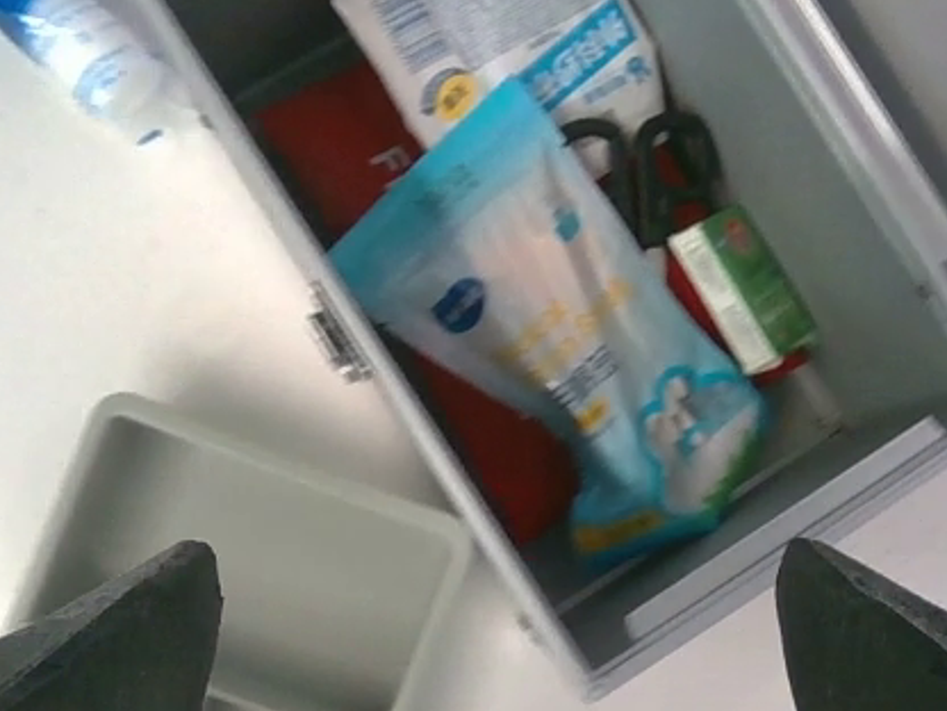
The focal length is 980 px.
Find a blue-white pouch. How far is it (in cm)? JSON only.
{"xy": [490, 263], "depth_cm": 33.5}
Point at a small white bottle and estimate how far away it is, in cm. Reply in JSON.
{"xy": [76, 37], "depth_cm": 35.3}
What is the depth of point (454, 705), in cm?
38.8
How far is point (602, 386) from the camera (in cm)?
34.0
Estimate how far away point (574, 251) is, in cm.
34.3
